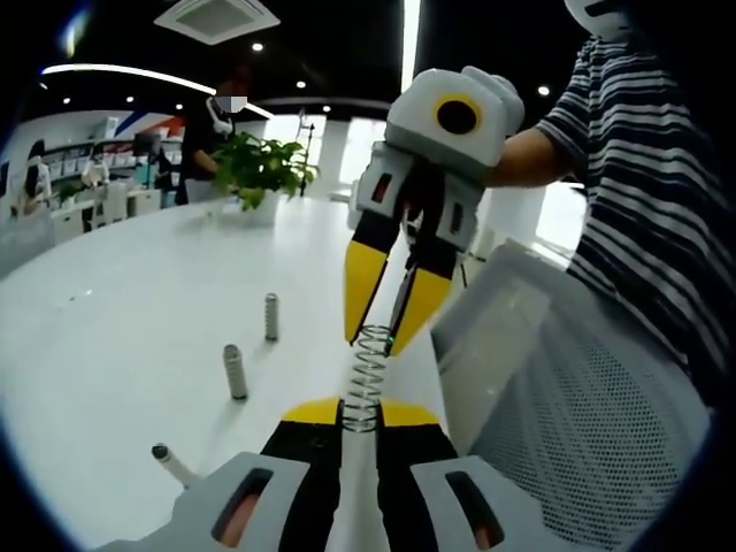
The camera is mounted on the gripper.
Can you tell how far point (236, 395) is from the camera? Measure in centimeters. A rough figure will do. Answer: 18 cm
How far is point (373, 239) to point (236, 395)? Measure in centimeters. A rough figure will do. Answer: 17 cm
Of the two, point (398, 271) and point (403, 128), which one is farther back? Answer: point (398, 271)
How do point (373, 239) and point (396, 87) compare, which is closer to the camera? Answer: point (373, 239)
